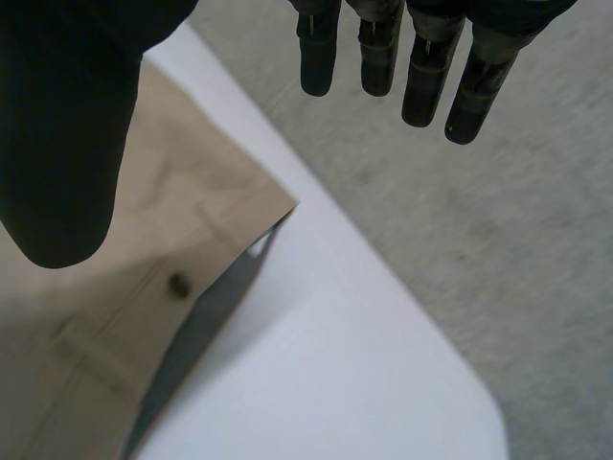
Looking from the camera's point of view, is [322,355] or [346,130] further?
[346,130]

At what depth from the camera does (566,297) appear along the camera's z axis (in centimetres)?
54.2

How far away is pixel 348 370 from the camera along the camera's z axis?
40.8 centimetres

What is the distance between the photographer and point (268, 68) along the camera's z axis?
0.648 meters

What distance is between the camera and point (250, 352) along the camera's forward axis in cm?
32.0

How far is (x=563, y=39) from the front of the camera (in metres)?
0.451

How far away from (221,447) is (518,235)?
491mm

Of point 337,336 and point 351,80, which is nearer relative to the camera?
point 337,336

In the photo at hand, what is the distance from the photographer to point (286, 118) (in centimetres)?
65.3

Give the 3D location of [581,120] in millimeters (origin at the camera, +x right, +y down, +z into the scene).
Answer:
(348, -133, 466)

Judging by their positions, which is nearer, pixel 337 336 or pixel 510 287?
pixel 337 336

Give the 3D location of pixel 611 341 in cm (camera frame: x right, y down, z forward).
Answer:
(44.1, 16.4, 53.4)

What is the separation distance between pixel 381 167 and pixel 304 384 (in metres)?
0.379

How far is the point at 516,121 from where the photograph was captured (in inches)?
19.58

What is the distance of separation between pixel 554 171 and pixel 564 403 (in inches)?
14.25

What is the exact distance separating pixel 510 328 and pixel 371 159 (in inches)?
13.50

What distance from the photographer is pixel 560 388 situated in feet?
1.884

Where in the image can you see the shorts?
(144, 287)
